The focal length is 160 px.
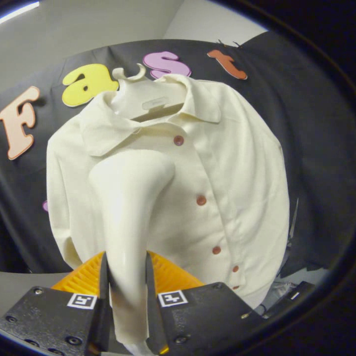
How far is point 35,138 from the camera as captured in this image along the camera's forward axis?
408 mm

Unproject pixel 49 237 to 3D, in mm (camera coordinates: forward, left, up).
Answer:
(466, 507, -292)

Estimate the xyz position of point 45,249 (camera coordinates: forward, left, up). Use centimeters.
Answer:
(45.6, 54.3, -36.1)

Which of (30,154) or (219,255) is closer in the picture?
(219,255)

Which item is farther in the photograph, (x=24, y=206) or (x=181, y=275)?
(x=24, y=206)

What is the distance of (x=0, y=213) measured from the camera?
0.328 m

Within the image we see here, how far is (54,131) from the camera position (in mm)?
434

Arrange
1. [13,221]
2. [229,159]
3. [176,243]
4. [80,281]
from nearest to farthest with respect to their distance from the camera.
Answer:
[80,281] < [176,243] < [229,159] < [13,221]

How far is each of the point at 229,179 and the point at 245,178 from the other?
0.031 meters

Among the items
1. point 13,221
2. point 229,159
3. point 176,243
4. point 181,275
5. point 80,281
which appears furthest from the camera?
point 13,221

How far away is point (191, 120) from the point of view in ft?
0.762

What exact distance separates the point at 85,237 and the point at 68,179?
0.328 ft

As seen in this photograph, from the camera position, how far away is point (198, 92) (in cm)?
24.8

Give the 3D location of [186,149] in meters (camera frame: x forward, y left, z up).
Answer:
(0.227, -0.014, 0.045)

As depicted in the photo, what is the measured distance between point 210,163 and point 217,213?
3.26 inches

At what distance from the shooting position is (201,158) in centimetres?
23.4

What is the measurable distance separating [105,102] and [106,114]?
0.033 m

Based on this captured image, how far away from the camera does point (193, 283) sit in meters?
0.083

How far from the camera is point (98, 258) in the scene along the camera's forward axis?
0.340ft

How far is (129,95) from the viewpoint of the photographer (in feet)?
0.753

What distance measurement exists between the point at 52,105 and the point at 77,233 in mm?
574

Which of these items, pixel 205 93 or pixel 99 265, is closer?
pixel 99 265

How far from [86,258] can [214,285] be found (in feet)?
0.670
